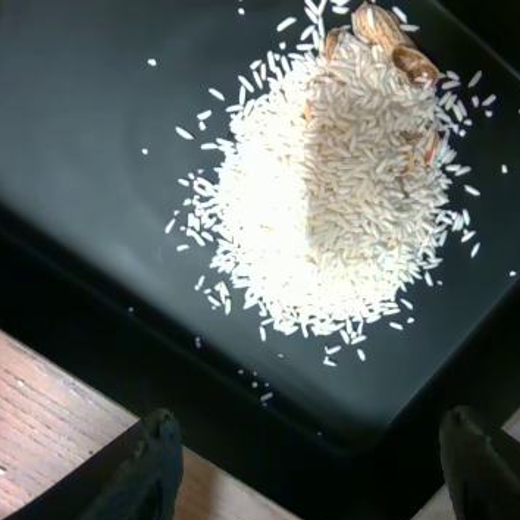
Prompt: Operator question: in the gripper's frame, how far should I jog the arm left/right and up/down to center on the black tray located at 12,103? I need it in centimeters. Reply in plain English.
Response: The sideways and vertical offset from the gripper's axis to the black tray located at 12,103 is 11.0 centimeters to the left and 4.9 centimeters up.

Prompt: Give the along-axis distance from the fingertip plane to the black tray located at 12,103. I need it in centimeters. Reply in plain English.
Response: Along the tool axis, the black tray located at 12,103 sits beyond the tool tip by 11.5 centimeters.

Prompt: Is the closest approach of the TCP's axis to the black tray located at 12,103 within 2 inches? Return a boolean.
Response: false

